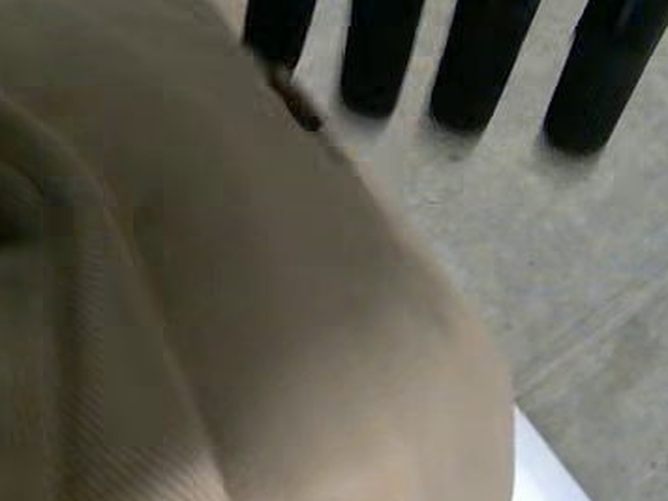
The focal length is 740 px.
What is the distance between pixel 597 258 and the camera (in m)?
0.648

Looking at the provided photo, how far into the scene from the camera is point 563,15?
0.713 metres

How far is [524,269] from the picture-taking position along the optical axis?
673 millimetres

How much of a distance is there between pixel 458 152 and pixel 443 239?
8.5cm

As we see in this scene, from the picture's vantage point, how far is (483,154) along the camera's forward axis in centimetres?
71.6

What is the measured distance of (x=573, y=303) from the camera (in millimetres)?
648

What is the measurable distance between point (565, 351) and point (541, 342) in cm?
2.2

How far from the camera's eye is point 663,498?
0.582 metres

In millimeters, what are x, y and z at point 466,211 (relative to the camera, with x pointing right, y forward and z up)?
(123, 711, 36)

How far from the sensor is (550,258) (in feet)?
2.181

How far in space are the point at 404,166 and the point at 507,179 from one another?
10.5 cm

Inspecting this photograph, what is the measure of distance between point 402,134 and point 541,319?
0.769ft

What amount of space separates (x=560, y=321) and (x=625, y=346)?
0.056 meters

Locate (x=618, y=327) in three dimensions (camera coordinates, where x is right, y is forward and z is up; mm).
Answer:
(234, 627, -64)

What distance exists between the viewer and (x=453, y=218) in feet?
2.345

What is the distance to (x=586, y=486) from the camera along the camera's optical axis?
1.990ft

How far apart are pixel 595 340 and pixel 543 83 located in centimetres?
24.2

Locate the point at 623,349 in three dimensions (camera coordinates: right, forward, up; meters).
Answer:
(0.237, 0.620, -0.082)
